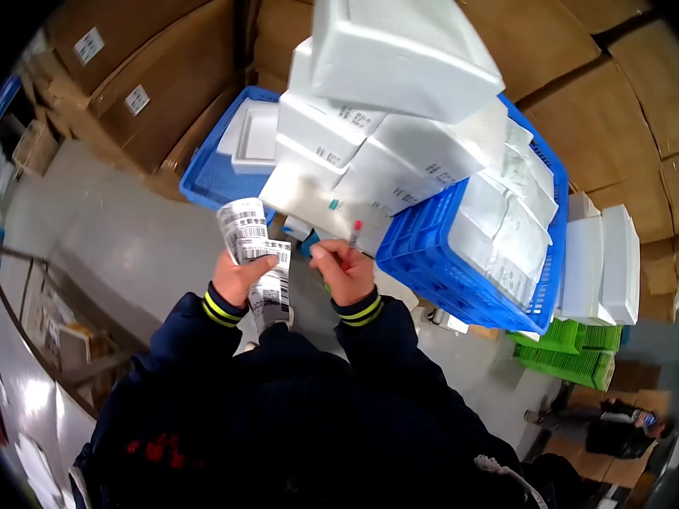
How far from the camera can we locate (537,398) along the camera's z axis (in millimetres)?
1588

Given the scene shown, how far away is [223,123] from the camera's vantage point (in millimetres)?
963

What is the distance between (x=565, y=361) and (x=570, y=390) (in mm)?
1117

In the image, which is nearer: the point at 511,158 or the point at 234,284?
the point at 234,284

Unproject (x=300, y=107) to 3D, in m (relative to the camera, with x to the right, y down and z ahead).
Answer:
(-0.075, -0.271, 0.420)

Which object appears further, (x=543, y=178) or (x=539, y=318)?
(x=543, y=178)

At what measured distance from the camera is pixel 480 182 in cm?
55.9

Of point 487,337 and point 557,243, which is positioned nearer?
point 557,243

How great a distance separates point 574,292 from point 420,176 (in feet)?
1.810

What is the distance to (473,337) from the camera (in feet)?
5.024

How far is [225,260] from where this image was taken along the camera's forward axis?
310mm

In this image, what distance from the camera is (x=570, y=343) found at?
42.21 inches

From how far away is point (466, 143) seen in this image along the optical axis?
34.9 cm

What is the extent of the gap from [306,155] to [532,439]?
272.1 cm

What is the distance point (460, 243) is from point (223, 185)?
92.8 cm

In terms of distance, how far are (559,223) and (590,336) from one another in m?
1.240

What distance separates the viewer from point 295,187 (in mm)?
625

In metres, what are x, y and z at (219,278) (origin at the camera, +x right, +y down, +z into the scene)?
(-0.151, 0.028, 0.304)

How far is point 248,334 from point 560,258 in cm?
135.6

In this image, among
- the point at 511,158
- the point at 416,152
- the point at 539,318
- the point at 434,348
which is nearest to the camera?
the point at 416,152

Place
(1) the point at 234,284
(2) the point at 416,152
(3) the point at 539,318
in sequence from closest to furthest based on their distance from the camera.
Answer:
1. (1) the point at 234,284
2. (2) the point at 416,152
3. (3) the point at 539,318

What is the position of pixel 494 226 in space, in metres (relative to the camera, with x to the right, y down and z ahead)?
(0.371, -0.072, 0.547)

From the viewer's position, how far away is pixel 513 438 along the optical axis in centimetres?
142.7
